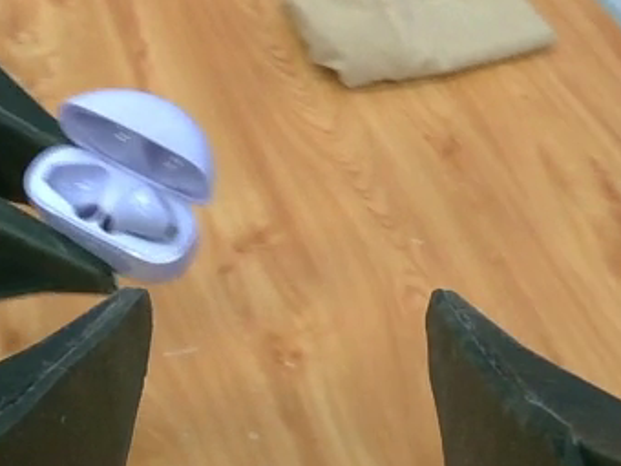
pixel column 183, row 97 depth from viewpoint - 0.576 m
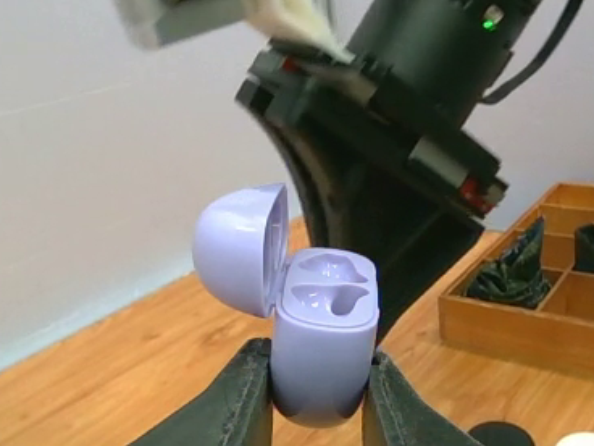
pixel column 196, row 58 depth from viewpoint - 0.818 m
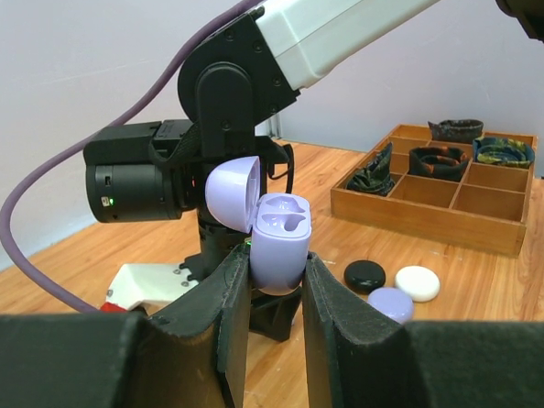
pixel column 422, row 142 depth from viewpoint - 0.691 m
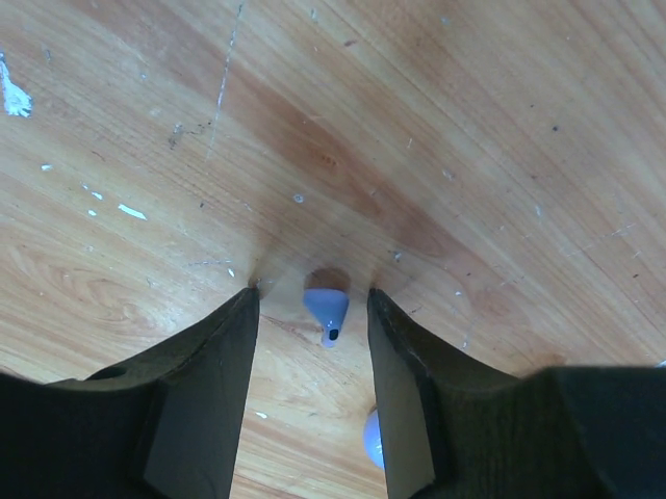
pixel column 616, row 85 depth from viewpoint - 0.102 m
